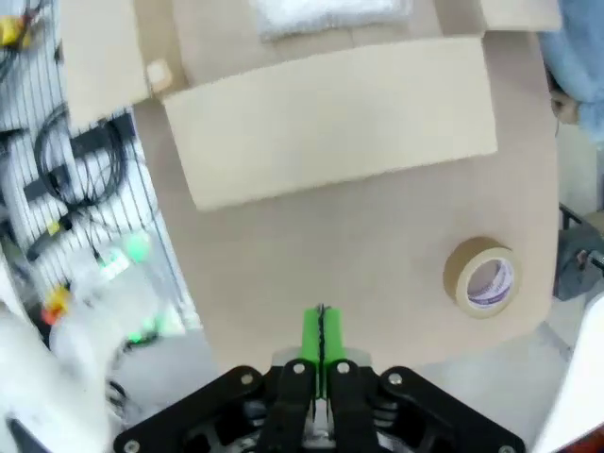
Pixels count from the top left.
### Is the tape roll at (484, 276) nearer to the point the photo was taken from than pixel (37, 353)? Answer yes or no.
no

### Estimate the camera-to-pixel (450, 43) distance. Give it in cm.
It's 27.8 cm away.

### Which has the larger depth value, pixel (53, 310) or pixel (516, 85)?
Farther: pixel (53, 310)

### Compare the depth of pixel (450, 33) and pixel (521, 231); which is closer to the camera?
Pixel (450, 33) sits closer.

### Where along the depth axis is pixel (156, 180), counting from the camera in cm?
Looks like 43.3 cm.

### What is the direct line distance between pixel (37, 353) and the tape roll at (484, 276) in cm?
I'd say 64.7 cm.

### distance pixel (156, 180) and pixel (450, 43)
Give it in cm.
Somewhere around 40.1 cm.

